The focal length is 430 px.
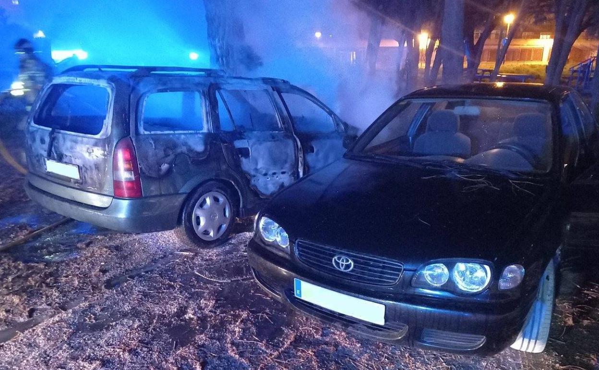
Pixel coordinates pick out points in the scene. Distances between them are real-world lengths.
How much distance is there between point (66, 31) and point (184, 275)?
47523 millimetres

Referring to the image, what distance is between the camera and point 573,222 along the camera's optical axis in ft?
10.0

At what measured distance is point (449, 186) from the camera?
3.00 metres

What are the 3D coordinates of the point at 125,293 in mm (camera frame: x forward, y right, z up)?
(3447, -1383, -860)

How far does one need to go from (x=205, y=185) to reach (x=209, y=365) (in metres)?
1.81

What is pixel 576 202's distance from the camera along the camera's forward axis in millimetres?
3070

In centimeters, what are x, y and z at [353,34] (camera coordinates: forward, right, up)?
(2466, 304, 852)

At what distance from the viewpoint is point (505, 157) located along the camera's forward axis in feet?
10.8

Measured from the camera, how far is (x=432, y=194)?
9.48 feet

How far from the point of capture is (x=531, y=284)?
92.5 inches

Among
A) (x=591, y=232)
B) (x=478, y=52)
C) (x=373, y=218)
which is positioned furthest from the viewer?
(x=478, y=52)

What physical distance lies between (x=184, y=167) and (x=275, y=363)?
192 cm

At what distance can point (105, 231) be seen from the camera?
4.66 meters

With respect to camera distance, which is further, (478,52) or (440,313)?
(478,52)

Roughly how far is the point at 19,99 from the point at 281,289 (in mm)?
15120

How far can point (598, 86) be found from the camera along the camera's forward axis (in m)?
9.56

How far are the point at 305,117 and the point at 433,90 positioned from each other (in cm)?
171

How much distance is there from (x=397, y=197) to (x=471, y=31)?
25184 mm

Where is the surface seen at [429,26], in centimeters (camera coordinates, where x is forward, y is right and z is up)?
(2631, 790, 959)

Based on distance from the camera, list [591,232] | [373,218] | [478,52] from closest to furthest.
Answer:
[373,218] < [591,232] < [478,52]

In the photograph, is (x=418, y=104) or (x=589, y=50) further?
(x=589, y=50)

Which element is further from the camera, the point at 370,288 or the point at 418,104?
the point at 418,104

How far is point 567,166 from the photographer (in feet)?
10.1
